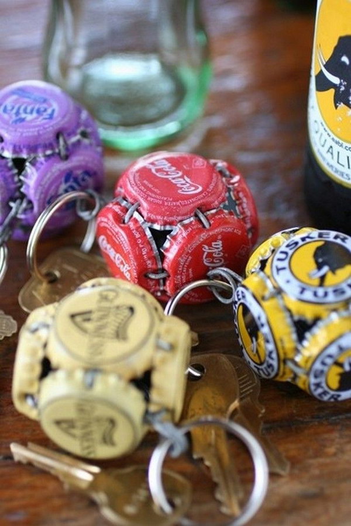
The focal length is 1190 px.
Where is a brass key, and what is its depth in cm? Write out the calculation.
Position in the image: (214, 437)
Edge pixels: (205, 354), (226, 513)
Span in pixels = √((226 − 205)² + (513 − 354)²) = 160 px
Actual span ≈ 4.8 cm
Distance = focal length × actual span / span in pixels = 1190 × 4.8 / 160 = 35.7 cm
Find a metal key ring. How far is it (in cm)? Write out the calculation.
Position in the image: (185, 291)
Edge pixels: (187, 373), (199, 279)
Span in pixels = √((199 − 187)² + (373 − 279)²) = 95 px
Actual span ≈ 2.9 cm
Distance = focal length × actual span / span in pixels = 1190 × 2.9 / 95 = 36.3 cm
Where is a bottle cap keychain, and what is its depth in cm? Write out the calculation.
Position in the image: (102, 367)
Edge pixels: (33, 418), (174, 316)
Span in pixels = √((174 − 33)² + (418 − 316)²) = 174 px
Actual span ≈ 4.8 cm
Distance = focal length × actual span / span in pixels = 1190 × 4.8 / 174 = 32.8 cm
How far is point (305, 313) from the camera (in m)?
0.338
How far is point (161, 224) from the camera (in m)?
0.365
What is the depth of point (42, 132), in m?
0.386
